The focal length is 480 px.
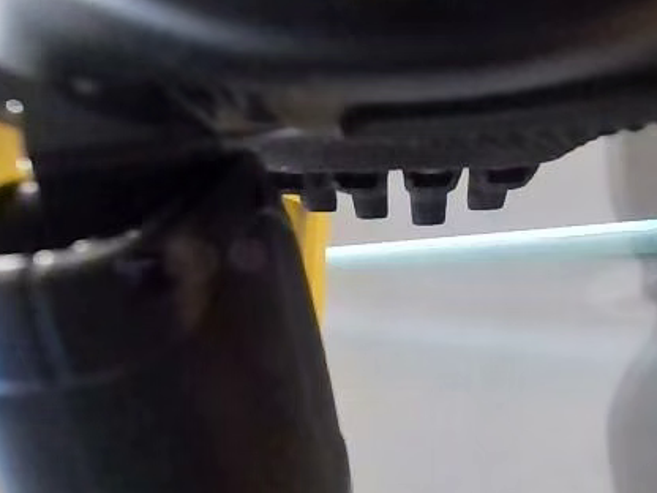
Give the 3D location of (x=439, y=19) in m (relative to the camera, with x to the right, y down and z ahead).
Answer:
(0.013, -0.026, 0.054)

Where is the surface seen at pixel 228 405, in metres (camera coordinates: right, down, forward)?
(-0.013, 0.020, 0.061)

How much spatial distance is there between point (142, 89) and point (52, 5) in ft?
0.039

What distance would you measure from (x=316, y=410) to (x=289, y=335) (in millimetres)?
15

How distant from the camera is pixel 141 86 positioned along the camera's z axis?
5.8 cm

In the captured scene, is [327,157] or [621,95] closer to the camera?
[621,95]

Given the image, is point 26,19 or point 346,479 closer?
point 26,19

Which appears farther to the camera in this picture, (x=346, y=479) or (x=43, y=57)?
(x=346, y=479)

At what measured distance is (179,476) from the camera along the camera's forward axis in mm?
57

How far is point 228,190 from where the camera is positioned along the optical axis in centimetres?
6.2

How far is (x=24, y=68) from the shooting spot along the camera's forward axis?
0.191ft

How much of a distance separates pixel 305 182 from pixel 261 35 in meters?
0.055

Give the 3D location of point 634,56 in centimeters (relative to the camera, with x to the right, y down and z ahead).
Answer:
(3.5, -2.2, 5.3)

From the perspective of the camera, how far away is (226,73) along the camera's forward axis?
57 mm

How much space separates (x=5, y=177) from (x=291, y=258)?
0.299 feet

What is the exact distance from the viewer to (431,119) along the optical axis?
0.209 ft

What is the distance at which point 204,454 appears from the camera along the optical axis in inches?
2.30

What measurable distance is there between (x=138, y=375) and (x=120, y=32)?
3.8 centimetres

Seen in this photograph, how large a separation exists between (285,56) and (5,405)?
0.168ft

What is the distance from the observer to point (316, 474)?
0.074m

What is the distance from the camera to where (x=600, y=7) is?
5.2 centimetres
